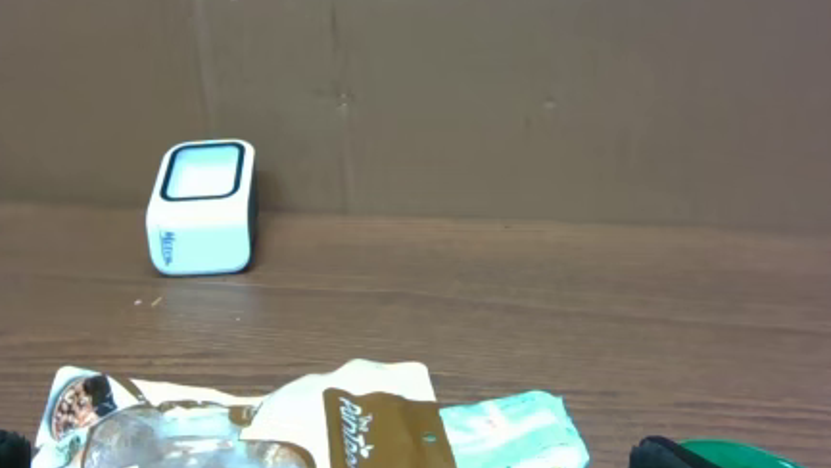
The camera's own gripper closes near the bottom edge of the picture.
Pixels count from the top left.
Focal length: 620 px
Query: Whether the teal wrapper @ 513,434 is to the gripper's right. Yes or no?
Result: Yes
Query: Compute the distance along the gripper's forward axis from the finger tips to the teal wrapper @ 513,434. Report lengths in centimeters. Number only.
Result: 17.4
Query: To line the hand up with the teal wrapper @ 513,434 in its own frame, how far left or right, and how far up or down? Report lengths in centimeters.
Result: right by 9.2, down by 15.0
